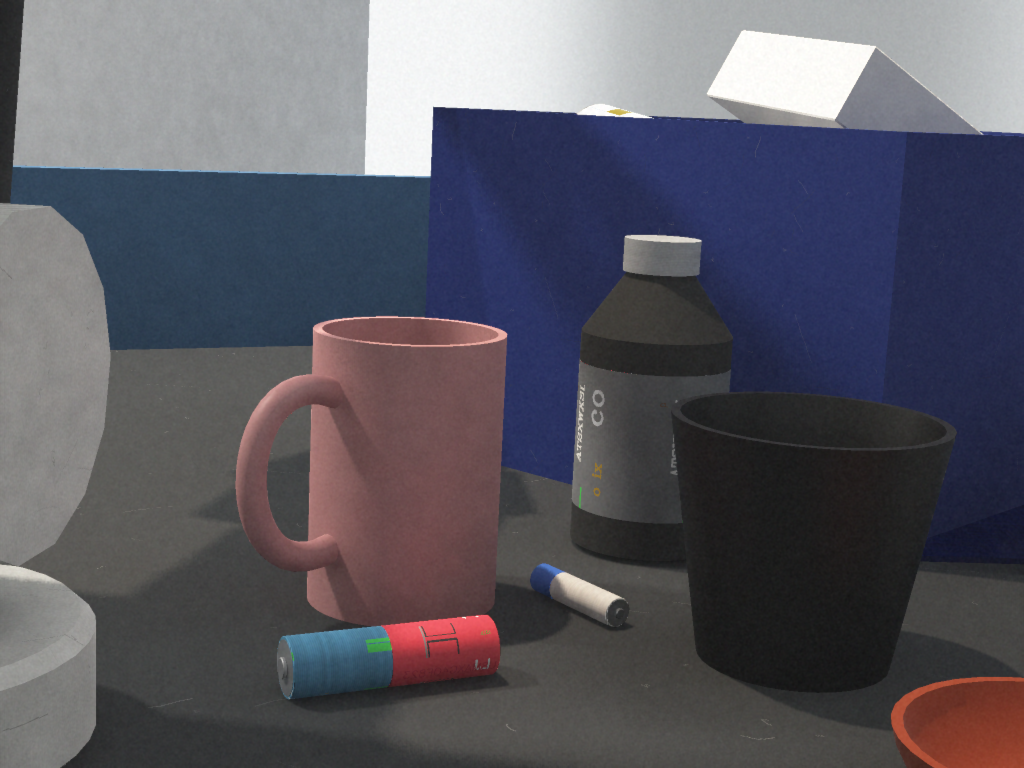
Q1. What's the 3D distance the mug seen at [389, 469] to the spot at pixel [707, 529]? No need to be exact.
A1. 105 millimeters

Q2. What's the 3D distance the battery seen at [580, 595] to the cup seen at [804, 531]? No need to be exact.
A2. 103 millimeters

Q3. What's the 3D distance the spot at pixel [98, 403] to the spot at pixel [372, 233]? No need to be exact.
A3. 698 millimeters

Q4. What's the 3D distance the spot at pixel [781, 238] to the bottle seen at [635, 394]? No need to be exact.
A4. 97 millimeters

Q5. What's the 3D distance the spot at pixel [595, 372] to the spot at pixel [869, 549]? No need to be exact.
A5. 163 millimeters

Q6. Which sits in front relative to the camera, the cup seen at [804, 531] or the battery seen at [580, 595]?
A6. the cup

